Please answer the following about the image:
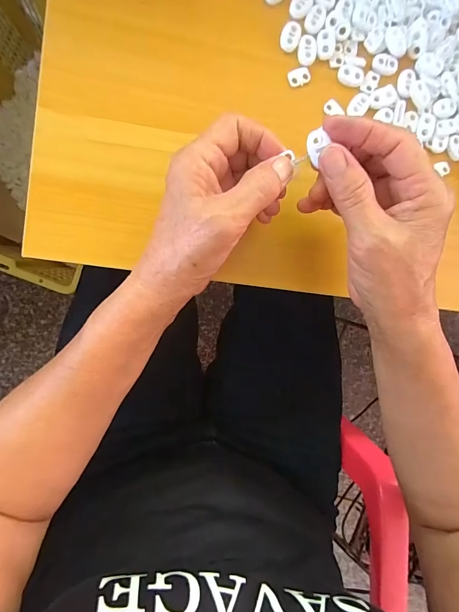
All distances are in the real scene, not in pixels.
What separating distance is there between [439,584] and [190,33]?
1.540 feet

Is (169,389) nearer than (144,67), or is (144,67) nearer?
(144,67)

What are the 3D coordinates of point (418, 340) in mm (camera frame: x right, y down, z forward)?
(126, 23, 222)

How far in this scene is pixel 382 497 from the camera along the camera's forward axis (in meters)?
0.37

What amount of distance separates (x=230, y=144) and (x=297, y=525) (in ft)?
1.20

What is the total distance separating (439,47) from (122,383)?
38.2 cm

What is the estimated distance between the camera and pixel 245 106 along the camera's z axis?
0.938 feet

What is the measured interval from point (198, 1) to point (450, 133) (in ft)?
0.78

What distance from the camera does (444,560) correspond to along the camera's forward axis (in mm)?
260

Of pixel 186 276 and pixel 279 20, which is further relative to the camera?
pixel 279 20

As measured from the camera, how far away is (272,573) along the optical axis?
0.23 m

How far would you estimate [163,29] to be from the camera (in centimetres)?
26.0

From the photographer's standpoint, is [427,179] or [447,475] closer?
[427,179]

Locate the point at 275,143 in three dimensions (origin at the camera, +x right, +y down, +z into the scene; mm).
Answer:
(30, -105, 214)

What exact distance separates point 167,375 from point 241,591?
23.6cm

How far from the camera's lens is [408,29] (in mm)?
278

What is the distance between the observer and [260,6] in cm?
26.7

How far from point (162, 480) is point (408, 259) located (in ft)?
0.98

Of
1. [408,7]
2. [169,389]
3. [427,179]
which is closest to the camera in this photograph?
[427,179]

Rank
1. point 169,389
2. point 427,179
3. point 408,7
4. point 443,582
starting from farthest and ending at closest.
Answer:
point 169,389 > point 408,7 > point 443,582 > point 427,179

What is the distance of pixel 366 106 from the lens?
282 millimetres

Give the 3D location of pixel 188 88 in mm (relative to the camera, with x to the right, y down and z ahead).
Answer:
(-34, -182, 277)

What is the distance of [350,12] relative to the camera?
0.27 meters
